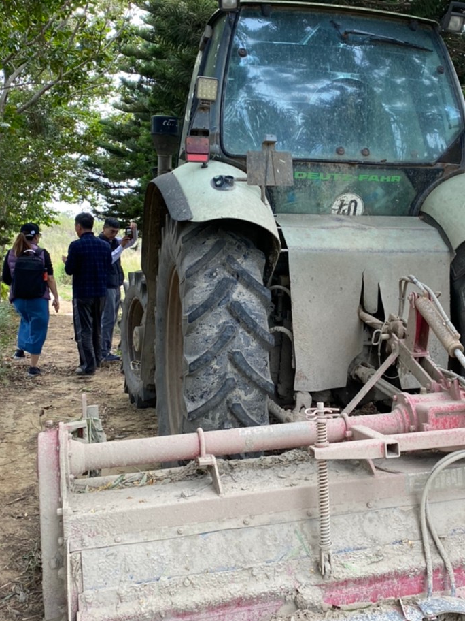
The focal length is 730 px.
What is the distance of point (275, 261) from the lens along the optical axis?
3.22 meters

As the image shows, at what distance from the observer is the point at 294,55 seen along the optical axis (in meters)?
3.81

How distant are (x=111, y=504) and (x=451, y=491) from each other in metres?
1.13

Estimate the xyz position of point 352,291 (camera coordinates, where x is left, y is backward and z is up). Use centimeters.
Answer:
(-54, -326, 9)

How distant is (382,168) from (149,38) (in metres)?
7.13

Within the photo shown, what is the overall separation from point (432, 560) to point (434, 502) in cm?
21

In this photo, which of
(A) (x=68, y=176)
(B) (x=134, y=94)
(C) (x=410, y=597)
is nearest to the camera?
(C) (x=410, y=597)

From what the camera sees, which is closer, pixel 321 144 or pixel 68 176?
pixel 321 144

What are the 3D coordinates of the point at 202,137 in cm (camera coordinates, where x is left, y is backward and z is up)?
(14, -349, 82)

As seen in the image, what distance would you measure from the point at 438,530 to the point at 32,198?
18971 mm

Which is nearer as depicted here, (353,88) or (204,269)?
(204,269)

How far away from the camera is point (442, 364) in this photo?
3287 millimetres

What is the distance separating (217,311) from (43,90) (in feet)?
35.8

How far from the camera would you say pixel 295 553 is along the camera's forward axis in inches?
91.1

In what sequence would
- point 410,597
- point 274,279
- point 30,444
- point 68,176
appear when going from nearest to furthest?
1. point 410,597
2. point 274,279
3. point 30,444
4. point 68,176

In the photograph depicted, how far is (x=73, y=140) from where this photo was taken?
1835cm

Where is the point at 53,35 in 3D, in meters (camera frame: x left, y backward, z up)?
(2.86, -11.90, 4.40)

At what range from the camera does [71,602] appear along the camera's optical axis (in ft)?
7.06

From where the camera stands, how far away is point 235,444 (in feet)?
7.97

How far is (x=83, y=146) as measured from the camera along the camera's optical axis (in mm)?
19000

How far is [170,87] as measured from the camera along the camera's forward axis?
8.65m

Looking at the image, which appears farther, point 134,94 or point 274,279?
point 134,94

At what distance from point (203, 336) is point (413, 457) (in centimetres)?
95
